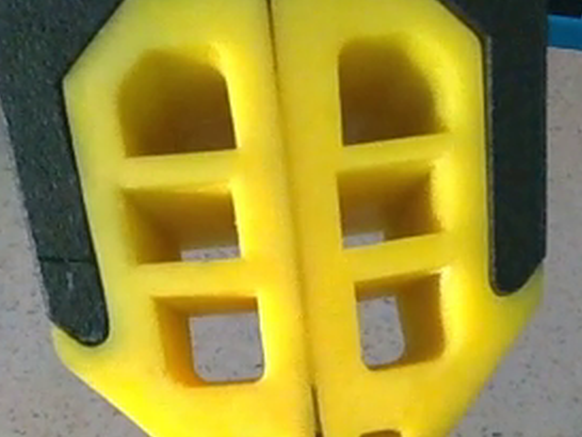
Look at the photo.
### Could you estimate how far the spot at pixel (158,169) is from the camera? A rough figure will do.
About 8 cm from the camera.

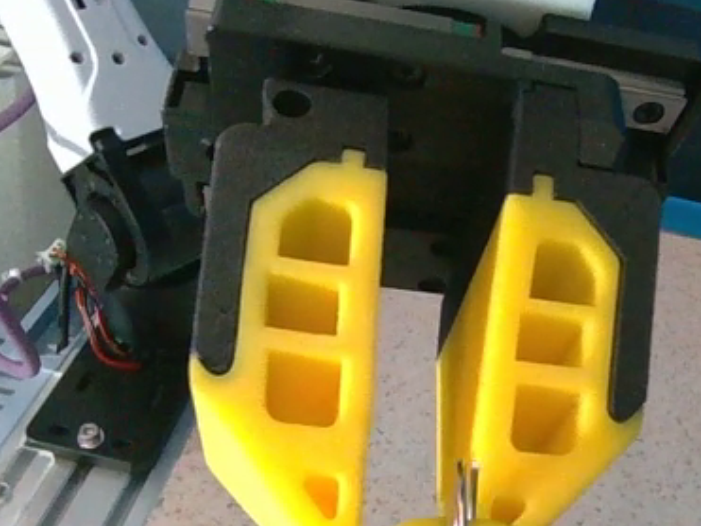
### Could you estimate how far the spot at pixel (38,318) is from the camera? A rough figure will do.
About 49 cm from the camera.

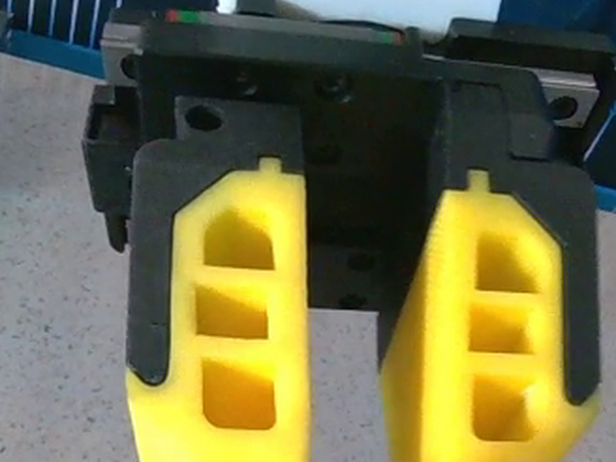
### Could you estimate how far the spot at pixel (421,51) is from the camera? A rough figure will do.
About 14 cm from the camera.

